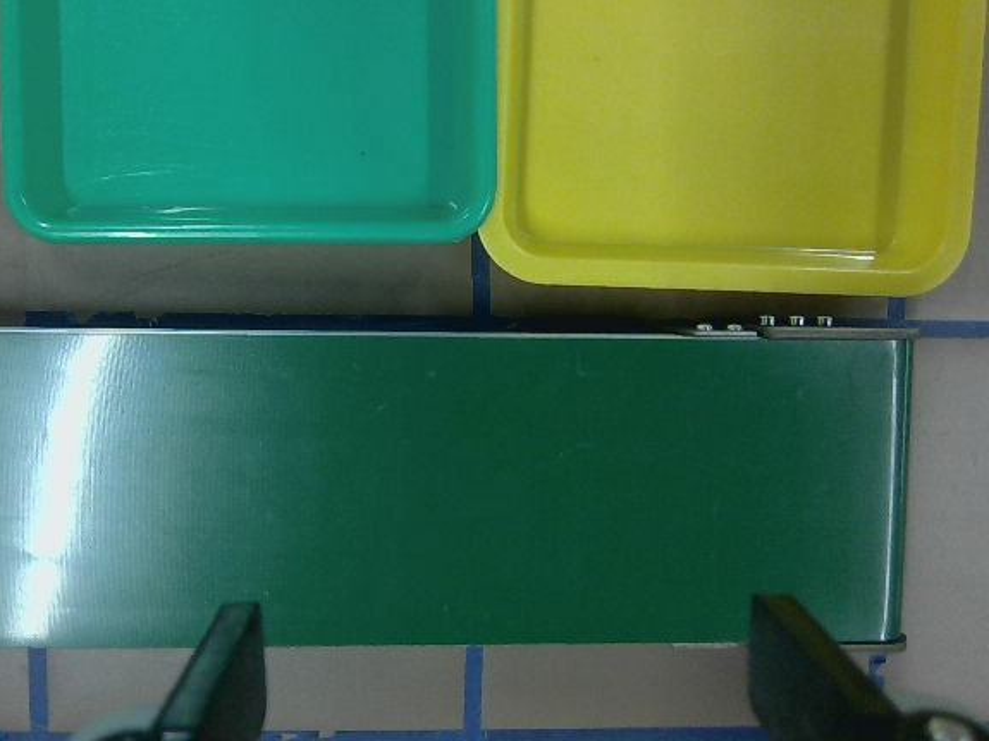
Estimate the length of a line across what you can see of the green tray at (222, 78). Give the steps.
Physical size ≈ 24.6 cm
Opposite edges: (2, 79), (494, 79)
Size in pixels = 494 - 2 = 492 px
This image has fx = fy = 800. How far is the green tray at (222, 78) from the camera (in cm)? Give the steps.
Distance = focal length × physical size / size in pixels = 800 × 24.6 / 492 = 40.0 cm
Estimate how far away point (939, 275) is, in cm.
42.0
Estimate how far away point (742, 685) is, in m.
0.46
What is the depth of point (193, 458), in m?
0.37
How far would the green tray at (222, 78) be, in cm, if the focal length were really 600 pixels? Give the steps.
Distance = focal length × physical size / size in pixels = 600 × 24.6 / 492 = 30.0 cm
